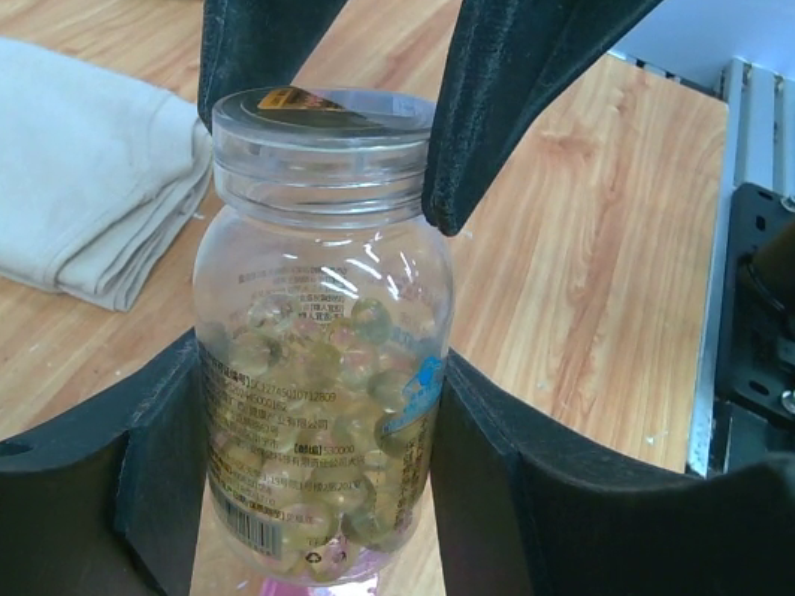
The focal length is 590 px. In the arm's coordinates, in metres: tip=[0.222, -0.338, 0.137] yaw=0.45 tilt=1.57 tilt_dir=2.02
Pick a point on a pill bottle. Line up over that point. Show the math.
Pill bottle: at (325, 274)
Where the gripper would land: (323, 348)
Error right in the image: about -0.007 m
Error up in the image: about -0.021 m (measured in the arm's xy plane; from this camera angle, the point appears above the landing spot)
Image right, in the arm's axes = (cos(yaw), sin(yaw)) = (cos(0.45), sin(0.45)) = (0.900, 0.435)
Image up, in the arm's axes = (-sin(yaw), cos(yaw)) = (-0.435, 0.900)
Move = error right * image right + error up * image up = -0.007 * (0.900, 0.435) + (-0.021) * (-0.435, 0.900) = (0.003, -0.022) m
Goal = tip + move = (0.222, -0.338) + (0.003, -0.022) = (0.225, -0.360) m
Length of the move = sqrt(0.003^2 + (-0.022)^2) = 0.022 m
Lined up before moving (within 0.02 m)? 0.022 >= 0.02, so no
